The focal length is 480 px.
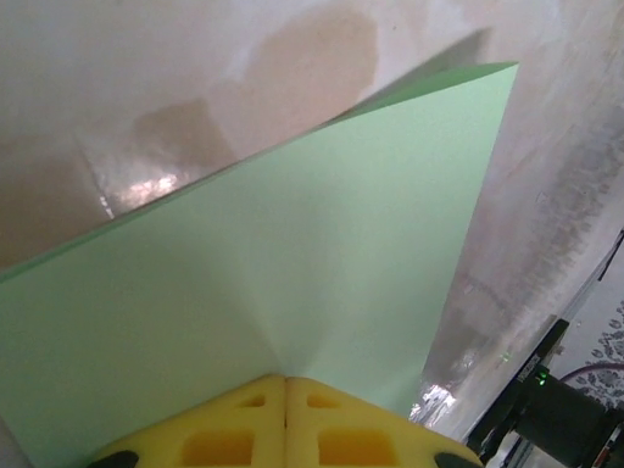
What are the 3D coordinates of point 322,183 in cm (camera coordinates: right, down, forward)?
(0.1, -0.8, 7.3)

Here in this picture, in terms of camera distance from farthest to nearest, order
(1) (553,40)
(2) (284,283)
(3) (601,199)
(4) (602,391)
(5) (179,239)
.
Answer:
1. (4) (602,391)
2. (3) (601,199)
3. (1) (553,40)
4. (2) (284,283)
5. (5) (179,239)

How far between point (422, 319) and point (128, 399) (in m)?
0.090

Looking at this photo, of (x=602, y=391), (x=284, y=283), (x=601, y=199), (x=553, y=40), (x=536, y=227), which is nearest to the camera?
(x=284, y=283)

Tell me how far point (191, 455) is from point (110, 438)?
0.043 feet

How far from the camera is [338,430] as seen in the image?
0.073 metres

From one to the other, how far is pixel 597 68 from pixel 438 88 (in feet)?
0.394

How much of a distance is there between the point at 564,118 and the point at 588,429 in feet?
1.127

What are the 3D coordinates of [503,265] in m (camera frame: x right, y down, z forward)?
(0.077, 0.013, 0.199)

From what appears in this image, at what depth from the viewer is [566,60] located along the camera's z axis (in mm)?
140

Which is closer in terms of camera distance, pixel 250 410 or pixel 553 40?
pixel 250 410

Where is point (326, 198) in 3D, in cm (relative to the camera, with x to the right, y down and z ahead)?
(0.2, -0.6, 7.6)

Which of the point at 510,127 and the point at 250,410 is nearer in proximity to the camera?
the point at 250,410

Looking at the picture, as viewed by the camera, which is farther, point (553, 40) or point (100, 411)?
point (553, 40)

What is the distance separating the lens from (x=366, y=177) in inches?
3.20

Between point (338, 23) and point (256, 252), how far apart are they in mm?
33

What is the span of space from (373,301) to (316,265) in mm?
28

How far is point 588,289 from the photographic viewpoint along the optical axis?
58.3cm

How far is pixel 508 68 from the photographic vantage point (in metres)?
0.100

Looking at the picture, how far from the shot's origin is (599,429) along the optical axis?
1.332 feet

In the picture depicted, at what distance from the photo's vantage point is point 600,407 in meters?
0.418

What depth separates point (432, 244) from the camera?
11.5 centimetres

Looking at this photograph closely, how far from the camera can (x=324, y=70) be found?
0.064 m
